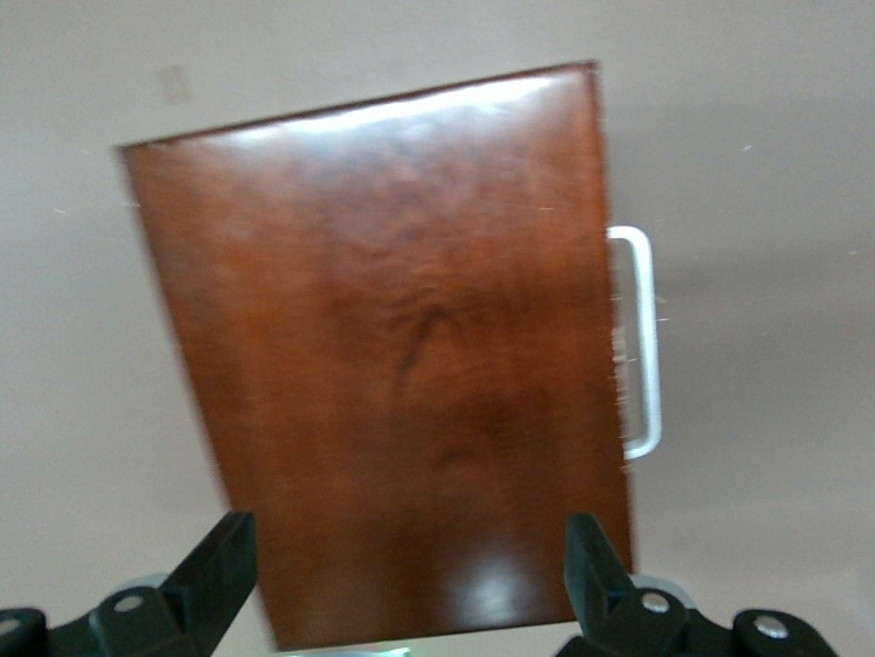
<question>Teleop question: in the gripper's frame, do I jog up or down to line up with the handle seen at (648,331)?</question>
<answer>Up</answer>
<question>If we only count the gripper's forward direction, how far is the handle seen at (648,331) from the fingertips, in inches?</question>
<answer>13.9 in</answer>
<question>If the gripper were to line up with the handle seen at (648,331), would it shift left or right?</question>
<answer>Right</answer>
